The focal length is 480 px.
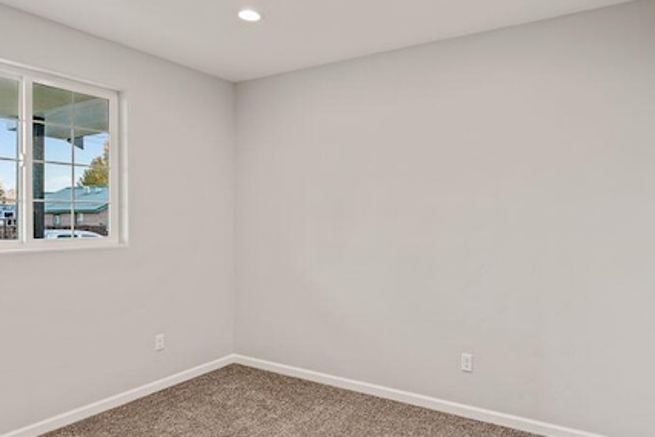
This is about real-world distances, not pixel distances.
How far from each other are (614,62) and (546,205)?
895 millimetres

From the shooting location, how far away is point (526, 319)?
2912 mm

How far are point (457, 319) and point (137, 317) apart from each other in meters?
2.36

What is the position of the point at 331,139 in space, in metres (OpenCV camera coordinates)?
(0.04, -0.63, 3.83)

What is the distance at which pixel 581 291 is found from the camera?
2710 millimetres

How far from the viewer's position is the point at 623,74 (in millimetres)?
2564

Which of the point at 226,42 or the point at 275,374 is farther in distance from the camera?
the point at 275,374

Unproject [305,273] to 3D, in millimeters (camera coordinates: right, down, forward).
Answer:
(-172, 458, 4006)

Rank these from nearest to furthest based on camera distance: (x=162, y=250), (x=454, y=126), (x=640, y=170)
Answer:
(x=640, y=170), (x=454, y=126), (x=162, y=250)

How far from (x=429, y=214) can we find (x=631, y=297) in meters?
1.34

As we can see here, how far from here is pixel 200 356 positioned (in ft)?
13.7

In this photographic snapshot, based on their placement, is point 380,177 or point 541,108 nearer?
point 541,108

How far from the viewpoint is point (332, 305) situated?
3834 millimetres

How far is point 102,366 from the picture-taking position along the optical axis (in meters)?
3.46

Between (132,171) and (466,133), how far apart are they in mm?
2431

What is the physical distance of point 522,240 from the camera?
2927 millimetres

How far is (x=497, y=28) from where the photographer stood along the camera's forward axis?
3.01 metres

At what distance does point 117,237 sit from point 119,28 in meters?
1.45

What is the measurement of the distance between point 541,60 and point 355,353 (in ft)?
8.07

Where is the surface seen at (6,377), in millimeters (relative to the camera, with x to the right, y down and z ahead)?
(-1874, 941, 2987)

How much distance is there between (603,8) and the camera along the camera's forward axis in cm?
263

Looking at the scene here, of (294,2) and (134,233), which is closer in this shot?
(294,2)

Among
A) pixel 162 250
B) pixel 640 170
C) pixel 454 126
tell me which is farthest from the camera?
pixel 162 250
